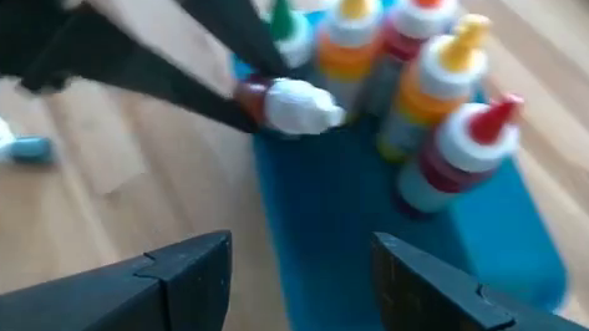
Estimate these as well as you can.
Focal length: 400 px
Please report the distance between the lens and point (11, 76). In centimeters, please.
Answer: That's 11.0 centimeters.
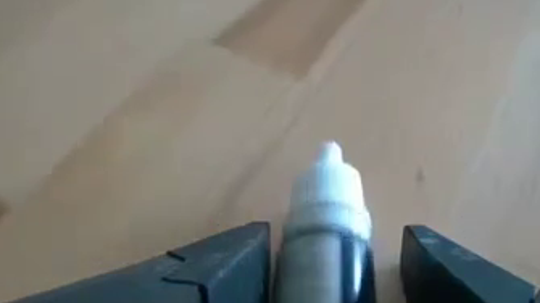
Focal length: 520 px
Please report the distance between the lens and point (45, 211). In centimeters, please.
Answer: That's 12.6 centimeters.
